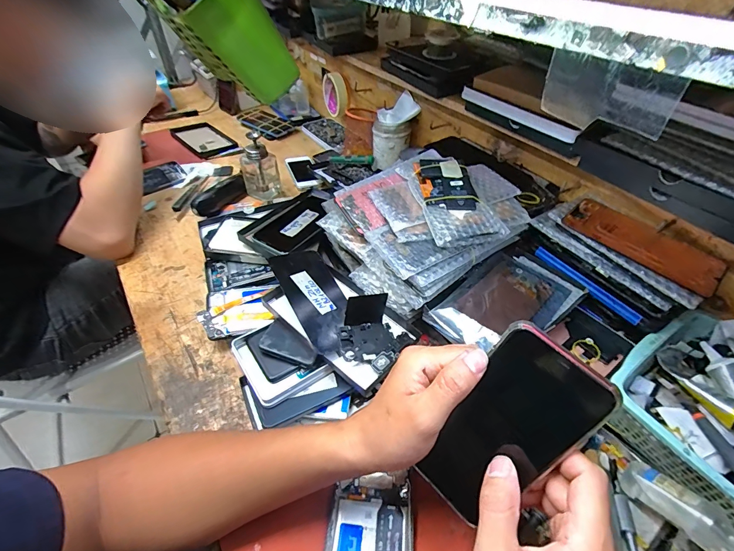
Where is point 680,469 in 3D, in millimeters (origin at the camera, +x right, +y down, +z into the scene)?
(293, 181, 330)

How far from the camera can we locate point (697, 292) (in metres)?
0.357

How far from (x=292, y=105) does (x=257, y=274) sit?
639mm

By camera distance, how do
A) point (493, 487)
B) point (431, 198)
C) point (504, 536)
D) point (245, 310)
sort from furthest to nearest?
point (245, 310)
point (431, 198)
point (493, 487)
point (504, 536)

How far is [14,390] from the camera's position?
2.174 ft

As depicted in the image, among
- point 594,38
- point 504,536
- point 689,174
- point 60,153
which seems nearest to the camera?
point 594,38

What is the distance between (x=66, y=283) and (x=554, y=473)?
784 millimetres

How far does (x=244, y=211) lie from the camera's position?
25.30 inches

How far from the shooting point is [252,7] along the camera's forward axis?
301mm

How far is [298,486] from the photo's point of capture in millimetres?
280

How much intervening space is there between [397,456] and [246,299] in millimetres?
307

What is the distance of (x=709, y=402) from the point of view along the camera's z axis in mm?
354

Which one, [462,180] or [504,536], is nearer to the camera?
[504,536]

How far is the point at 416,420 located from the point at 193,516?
197 millimetres

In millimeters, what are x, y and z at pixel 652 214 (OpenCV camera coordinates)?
(352, -75, 436)

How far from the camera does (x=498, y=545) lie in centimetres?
20.8

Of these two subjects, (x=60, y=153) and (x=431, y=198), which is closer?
(x=431, y=198)

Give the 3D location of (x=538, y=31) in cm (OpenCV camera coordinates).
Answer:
(9.6, -13.6, 19.8)

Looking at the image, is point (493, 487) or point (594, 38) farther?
point (493, 487)

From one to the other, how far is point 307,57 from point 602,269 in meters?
0.851

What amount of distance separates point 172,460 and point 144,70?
1.019m

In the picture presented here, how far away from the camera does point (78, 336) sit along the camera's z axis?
0.655m

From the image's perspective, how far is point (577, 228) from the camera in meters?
0.415
